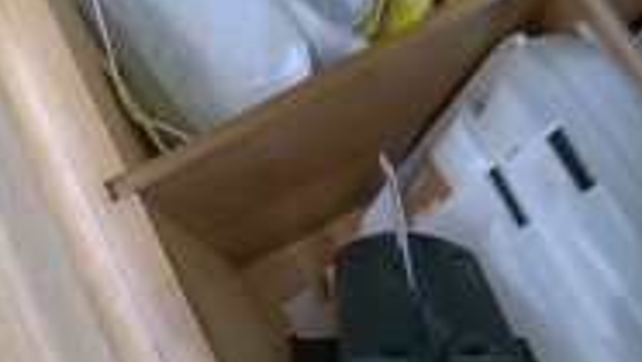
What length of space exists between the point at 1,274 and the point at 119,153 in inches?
3.70

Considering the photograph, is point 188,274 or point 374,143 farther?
point 374,143

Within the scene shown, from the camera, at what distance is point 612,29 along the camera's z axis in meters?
0.105

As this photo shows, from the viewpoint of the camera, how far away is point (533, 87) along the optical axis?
0.368ft

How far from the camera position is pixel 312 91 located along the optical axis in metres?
0.107

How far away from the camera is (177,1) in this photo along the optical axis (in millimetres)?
122

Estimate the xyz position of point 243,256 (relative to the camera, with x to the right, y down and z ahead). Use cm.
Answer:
(-1.6, 1.6, 15.8)

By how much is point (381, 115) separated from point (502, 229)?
0.089 ft

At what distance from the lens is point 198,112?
12.4cm

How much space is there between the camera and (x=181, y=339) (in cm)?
9.8

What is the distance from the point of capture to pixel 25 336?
0.583 feet

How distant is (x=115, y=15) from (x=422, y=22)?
53 mm

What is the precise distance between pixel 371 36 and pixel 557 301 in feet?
0.175

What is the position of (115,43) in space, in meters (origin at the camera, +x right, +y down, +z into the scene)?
(-0.034, -0.023, 0.129)

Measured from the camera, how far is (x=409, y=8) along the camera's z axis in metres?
0.127

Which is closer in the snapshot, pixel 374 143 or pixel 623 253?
pixel 623 253

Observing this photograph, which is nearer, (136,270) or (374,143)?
(136,270)

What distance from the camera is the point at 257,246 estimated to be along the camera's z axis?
0.512ft

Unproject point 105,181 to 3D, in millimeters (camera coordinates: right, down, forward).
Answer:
(-30, 0, 106)
